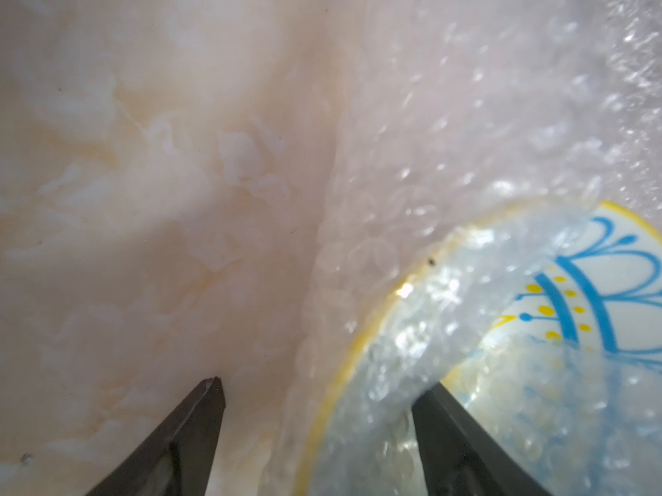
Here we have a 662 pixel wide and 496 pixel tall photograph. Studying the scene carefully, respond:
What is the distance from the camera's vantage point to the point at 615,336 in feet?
0.299

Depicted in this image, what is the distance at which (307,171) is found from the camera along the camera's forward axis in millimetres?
98

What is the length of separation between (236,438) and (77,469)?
48 mm

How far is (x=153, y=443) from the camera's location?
0.063 meters

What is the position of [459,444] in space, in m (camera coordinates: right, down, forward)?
(0.031, 0.045, 0.071)

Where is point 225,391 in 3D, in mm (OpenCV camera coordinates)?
(-37, 47, 96)

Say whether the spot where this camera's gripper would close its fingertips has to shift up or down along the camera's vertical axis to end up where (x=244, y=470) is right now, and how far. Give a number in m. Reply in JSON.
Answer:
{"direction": "down", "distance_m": 0.028}

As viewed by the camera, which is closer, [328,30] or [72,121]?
[72,121]

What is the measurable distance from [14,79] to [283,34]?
7.8cm

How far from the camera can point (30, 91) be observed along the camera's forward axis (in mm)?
71

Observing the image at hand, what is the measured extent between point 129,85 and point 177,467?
100 mm

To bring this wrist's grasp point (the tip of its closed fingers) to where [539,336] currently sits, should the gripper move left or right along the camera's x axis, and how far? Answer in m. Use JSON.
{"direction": "right", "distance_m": 0.078}

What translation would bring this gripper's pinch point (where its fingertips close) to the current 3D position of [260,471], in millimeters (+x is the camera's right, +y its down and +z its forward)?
(-20, 29, 6)

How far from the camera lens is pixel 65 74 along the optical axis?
73 mm

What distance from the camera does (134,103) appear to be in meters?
0.079

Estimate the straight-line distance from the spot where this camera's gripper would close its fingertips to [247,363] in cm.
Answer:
2.6

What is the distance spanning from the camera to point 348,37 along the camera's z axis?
0.097m

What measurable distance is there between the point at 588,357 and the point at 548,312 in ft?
0.058

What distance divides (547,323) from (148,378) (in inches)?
5.27

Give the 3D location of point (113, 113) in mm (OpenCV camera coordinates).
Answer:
(-65, -38, 78)

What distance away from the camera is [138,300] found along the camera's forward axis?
85 millimetres

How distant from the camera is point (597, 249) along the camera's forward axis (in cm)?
8.5

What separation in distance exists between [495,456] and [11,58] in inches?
6.09
